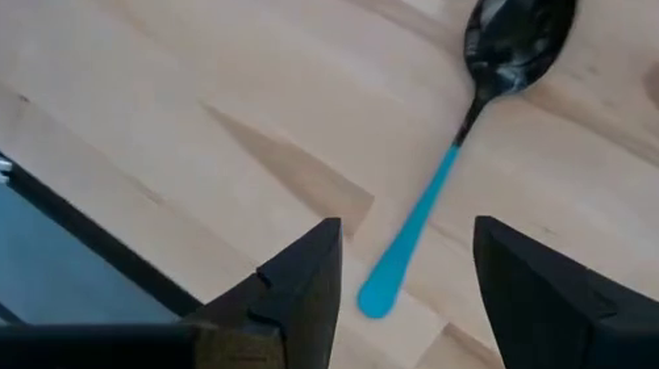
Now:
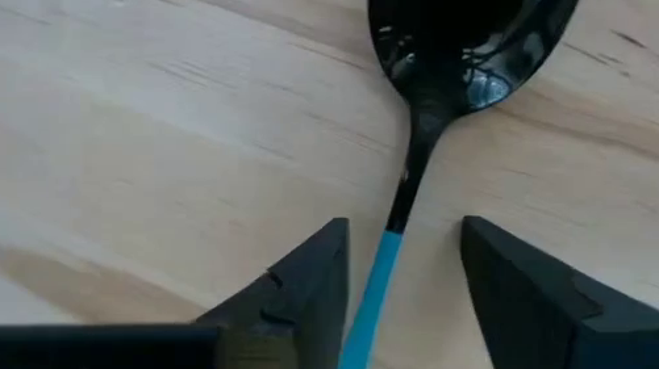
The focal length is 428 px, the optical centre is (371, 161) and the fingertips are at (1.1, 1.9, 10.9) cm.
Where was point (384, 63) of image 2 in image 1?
[467, 62]
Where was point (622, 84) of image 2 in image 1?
[584, 91]
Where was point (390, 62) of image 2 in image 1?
[470, 62]
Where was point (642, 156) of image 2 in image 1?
[590, 130]
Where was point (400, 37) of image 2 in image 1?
[478, 50]
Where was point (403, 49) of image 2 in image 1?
[478, 56]
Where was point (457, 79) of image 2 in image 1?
[500, 75]
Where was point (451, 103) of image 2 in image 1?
[497, 87]
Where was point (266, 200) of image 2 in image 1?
[392, 123]
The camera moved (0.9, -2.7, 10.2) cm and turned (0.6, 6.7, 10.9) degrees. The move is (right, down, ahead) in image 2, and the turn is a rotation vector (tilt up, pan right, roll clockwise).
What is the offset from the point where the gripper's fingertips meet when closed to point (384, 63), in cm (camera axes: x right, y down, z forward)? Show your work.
In image 1: (467, 62)
Lens distortion: small, but the shift is too small to rely on once the turn is undone
Depth ≈ 9.3 cm
Right of the camera = (x - centre x) · depth / focal length = (384 - 371) · 9.3 / 428 = 0.3 cm
Down from the camera = (y - centre y) · depth / focal length = (63 - 161) · 9.3 / 428 = -2.1 cm
From the fingertips = (right, down, depth) - fingertips = (0.3, -2.1, 9.3) - (1.1, 1.9, 10.9) = (-0.8, -4.0, -1.6) cm
Between the fingers? no
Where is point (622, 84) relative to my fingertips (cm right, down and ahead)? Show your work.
In image 1: (584, 91)
Lens distortion: small
With the camera's turn undone = (584, 91) rotated by (-0.6, -6.7, -10.9) degrees = (509, 66)
Parallax in x = 509 - 622 = -113 px
Pixels from centre = 509 - 371 = 138 px
Depth = (focal length · move right - pixels from centre · move ahead) / parallax = (428 · 0.9 - 138 · 10.2) / (-113) = (385.2 - 1407.6) / (-113) = -1022.4 / (-113) = 9.0 cm
Right of the camera = (x - centre x) · depth / focal length = (622 - 371) · 9.0 / 428 = 5.3 cm
Down from the camera = (y - centre y) · depth / focal length = (84 - 161) · 9.0 / 428 = -1.6 cm
From the fingertips = (right, down, depth) - fingertips = (5.3, -1.6, 9.0) - (1.1, 1.9, 10.9) = (4.2, -3.5, -1.9) cm
Between the fingers? no
